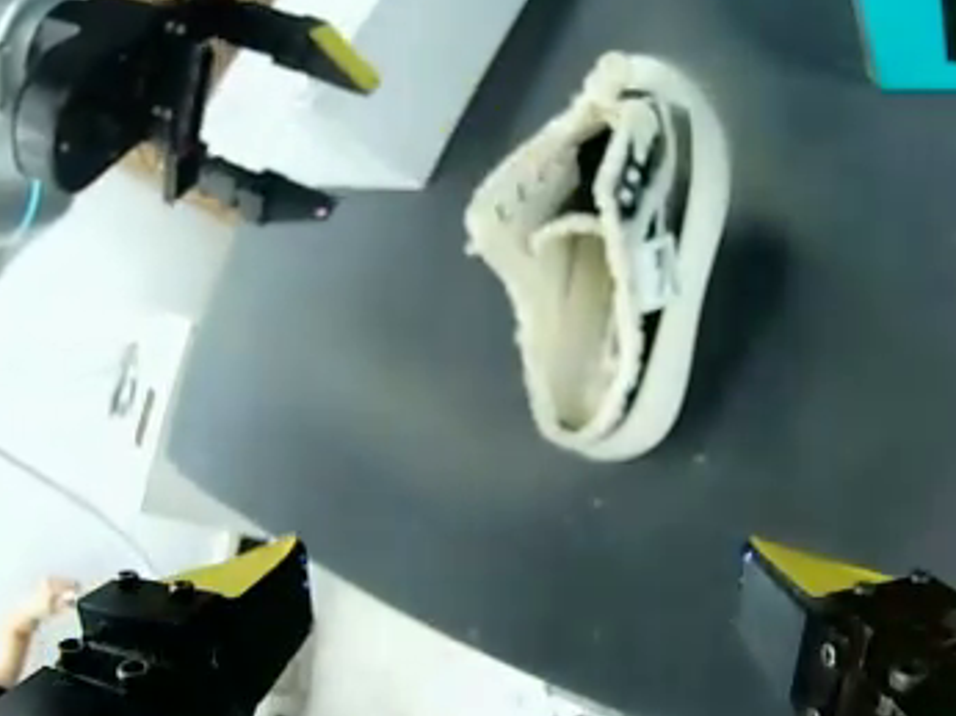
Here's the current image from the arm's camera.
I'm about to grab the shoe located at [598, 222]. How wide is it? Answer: Around 14.0 cm
